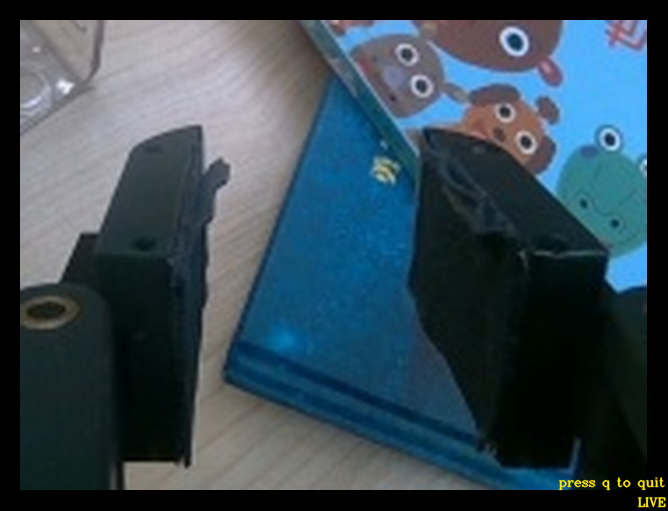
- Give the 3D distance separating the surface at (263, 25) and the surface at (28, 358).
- Roughly 17.9 centimetres.
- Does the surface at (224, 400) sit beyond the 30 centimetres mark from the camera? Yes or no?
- No.
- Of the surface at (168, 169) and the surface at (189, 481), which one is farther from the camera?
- The surface at (189, 481).
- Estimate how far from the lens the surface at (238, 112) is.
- Roughly 21.9 centimetres.
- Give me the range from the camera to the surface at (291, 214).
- Roughly 19.9 centimetres.
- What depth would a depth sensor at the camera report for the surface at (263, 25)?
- Roughly 22.6 centimetres.
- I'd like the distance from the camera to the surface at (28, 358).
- Roughly 6.6 centimetres.
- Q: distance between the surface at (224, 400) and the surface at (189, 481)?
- Roughly 2.2 centimetres.
